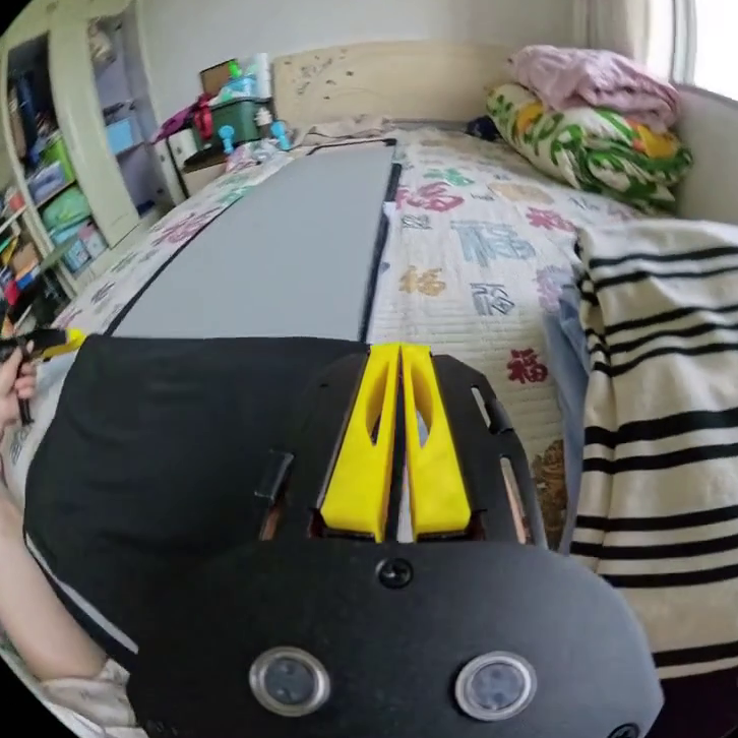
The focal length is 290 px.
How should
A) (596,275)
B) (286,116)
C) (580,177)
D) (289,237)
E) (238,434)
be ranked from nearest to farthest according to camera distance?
(596,275), (238,434), (289,237), (580,177), (286,116)

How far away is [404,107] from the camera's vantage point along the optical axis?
2176 millimetres

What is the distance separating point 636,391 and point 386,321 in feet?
1.454

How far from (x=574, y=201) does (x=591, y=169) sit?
37.7 centimetres

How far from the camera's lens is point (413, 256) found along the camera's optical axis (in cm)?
70.1

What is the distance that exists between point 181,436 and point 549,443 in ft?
1.884

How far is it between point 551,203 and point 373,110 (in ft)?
8.051

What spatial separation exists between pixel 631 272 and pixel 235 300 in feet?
2.488

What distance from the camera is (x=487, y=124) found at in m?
1.833

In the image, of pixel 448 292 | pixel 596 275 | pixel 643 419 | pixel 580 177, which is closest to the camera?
pixel 643 419

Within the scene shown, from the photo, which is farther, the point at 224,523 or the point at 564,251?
the point at 564,251

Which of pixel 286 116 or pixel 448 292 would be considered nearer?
pixel 448 292

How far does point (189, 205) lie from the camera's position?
1410 millimetres

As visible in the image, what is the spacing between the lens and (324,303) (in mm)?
585

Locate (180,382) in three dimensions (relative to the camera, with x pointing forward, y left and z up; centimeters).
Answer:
(46.5, 34.3, -2.8)

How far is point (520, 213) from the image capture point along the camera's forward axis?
861mm

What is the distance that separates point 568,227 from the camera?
2.625 ft

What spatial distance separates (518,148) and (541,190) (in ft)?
2.638

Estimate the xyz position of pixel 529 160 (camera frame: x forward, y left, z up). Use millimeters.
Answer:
(1382, -1020, 1366)

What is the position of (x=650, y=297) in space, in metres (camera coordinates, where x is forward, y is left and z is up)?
(0.240, -0.346, 0.085)

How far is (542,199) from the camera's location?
0.969 meters

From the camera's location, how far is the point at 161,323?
2.086ft

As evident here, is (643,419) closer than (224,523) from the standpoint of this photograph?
Yes
